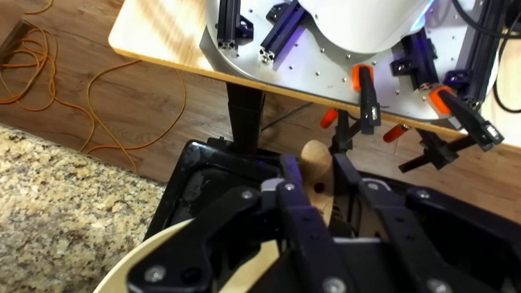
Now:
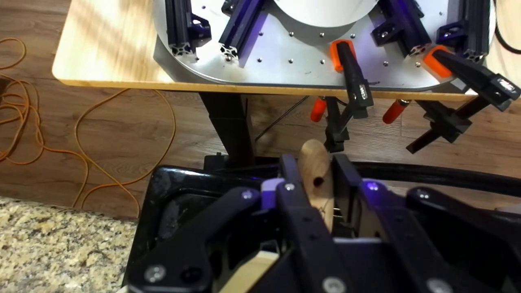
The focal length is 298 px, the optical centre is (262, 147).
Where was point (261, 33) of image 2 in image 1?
[296, 44]
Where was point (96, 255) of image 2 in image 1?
[121, 204]
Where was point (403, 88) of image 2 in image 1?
[408, 116]
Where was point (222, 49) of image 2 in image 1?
[261, 52]
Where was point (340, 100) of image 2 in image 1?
[350, 115]
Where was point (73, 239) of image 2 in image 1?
[103, 188]
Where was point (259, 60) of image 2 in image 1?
[290, 67]
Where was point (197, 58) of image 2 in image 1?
[237, 55]
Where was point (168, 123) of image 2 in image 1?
[178, 99]
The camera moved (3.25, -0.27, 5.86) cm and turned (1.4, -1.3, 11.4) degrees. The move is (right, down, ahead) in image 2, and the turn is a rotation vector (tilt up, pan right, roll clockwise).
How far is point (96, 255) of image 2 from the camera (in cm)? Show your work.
Match in image 1: (121, 204)
Lens distortion: small
With the camera's turn undone = (121, 204) rotated by (-1.4, 1.3, -11.4) degrees = (143, 237)
Parallax in x = 143 - 96 = 47 px
Pixels from centre = 143 - 262 = -119 px
Depth = (focal length × move right - pixels from centre × move ahead) / parallax = (298 × 3.25 - (-119) × 5.86) / 47 = (968.5 - (-697.34)) / 47 = 1665.84 / 47 = 35.4 cm
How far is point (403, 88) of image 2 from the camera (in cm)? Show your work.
Match in image 1: (408, 116)
Lens distortion: small
With the camera's turn undone = (408, 116) rotated by (-1.4, 1.3, -11.4) degrees = (408, 94)
Parallax in y = 94 - 88 = 6 px, too small to triangulate
Depth ≈ 37.3 cm
